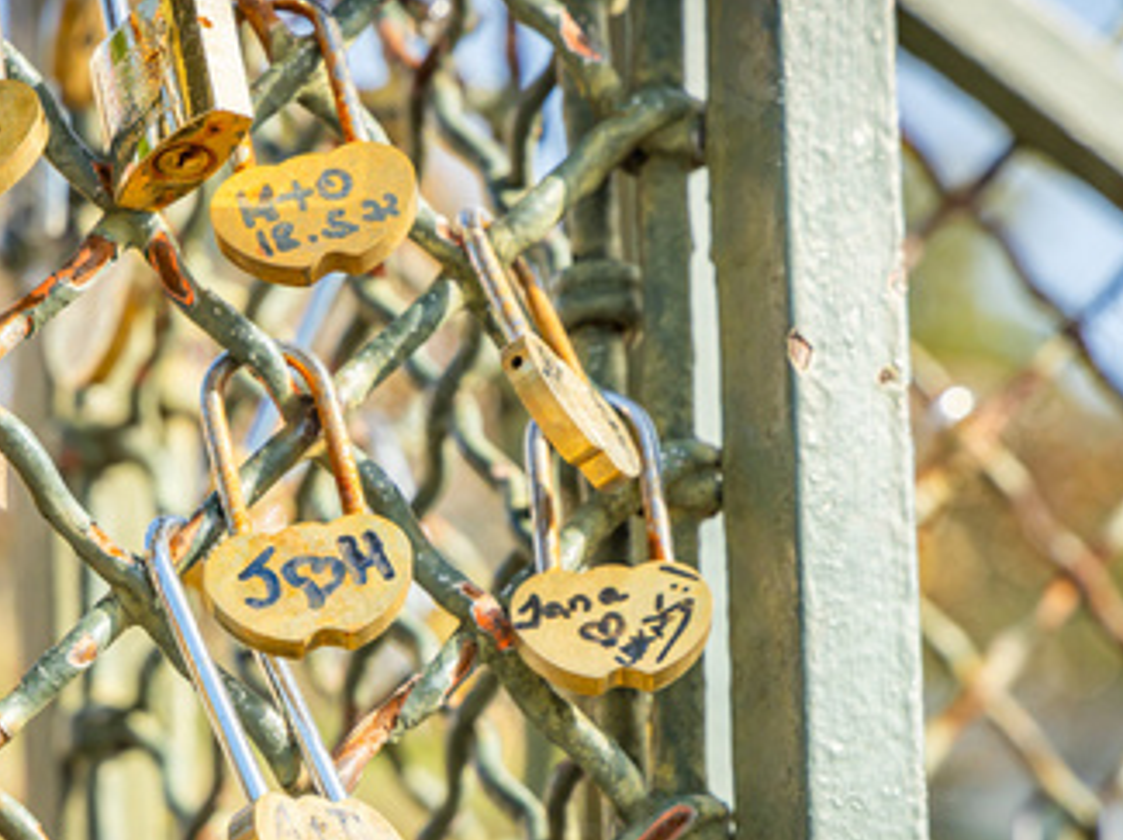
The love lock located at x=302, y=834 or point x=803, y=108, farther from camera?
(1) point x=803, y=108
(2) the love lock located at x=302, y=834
1
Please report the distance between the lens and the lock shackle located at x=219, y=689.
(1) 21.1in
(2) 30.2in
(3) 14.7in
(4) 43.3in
1
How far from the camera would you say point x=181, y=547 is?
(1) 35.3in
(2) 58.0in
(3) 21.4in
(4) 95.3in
3
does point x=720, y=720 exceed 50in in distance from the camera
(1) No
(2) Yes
1
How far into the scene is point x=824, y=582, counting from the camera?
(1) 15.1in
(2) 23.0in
2
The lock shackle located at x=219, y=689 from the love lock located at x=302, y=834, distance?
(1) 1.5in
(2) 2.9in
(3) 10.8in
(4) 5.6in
1
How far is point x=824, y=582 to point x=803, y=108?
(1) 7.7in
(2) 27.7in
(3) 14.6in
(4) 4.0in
4
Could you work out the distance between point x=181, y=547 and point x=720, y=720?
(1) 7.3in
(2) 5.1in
2
